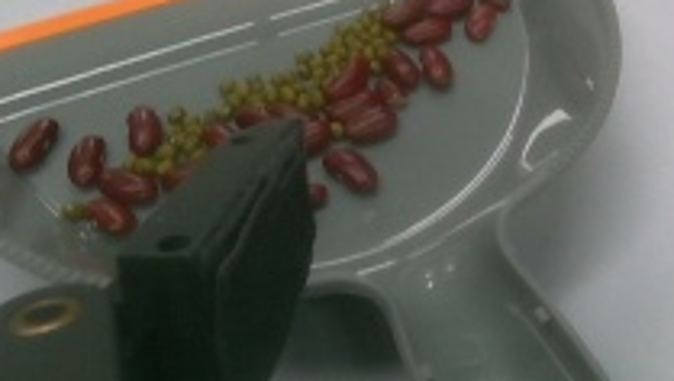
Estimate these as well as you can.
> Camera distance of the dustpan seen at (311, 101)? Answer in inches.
It's 7.8 in away.
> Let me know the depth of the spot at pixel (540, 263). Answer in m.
I'd estimate 0.163 m.
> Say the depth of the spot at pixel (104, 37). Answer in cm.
Its depth is about 22.0 cm.
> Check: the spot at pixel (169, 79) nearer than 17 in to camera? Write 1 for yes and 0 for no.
1
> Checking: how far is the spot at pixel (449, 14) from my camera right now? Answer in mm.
Roughly 213 mm from the viewpoint.
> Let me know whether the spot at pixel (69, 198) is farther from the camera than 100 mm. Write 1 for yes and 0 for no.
1
